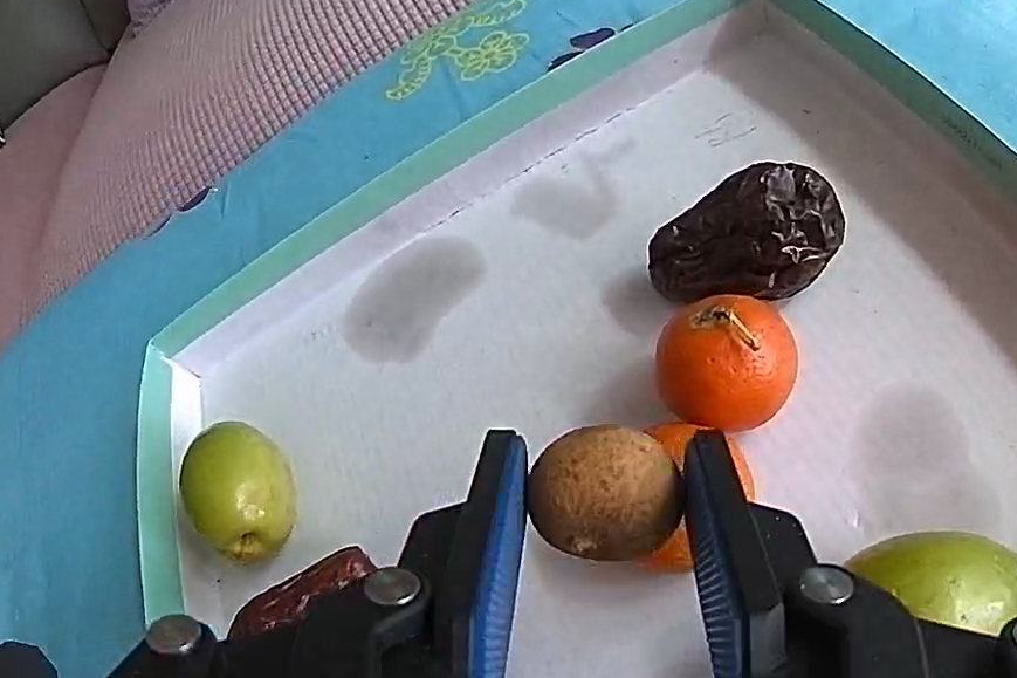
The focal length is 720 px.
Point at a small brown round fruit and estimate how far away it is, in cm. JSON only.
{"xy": [603, 485], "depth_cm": 11.1}
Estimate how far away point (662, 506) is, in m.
0.112
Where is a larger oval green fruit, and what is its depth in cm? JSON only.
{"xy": [961, 580], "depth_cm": 11.6}
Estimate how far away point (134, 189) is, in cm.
42.0
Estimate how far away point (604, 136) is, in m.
0.268
